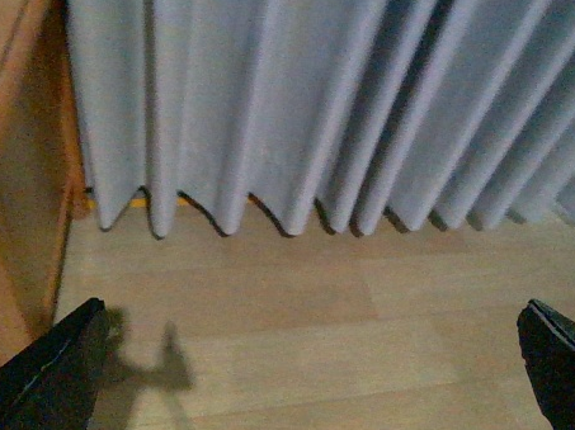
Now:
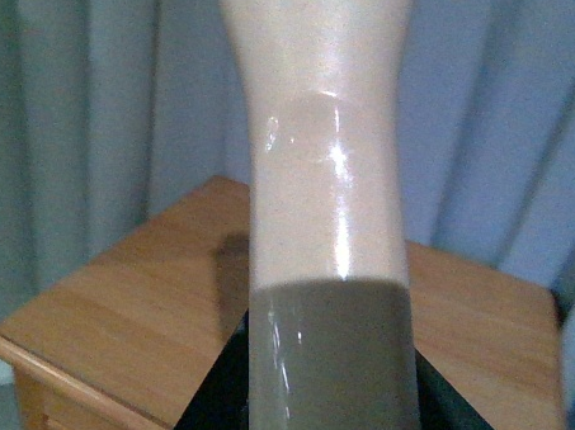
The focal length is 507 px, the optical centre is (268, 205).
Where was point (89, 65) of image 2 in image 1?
out of view
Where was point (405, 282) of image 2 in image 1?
moved
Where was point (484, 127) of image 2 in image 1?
out of view
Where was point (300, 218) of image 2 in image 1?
out of view
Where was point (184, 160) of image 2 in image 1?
out of view
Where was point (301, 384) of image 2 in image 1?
moved
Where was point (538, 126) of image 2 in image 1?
out of view
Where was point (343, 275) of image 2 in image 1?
out of view
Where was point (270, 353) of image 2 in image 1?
moved
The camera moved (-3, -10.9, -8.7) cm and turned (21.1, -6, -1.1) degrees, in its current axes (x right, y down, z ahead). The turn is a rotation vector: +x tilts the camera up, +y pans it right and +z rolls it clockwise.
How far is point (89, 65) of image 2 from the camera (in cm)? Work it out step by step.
Match in image 1: out of view, so can't triangulate
Estimated depth ≈ 65.4 cm
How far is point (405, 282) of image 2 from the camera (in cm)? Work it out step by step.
Match in image 1: it moved, so can't triangulate
Estimated depth ≈ 7.6 cm
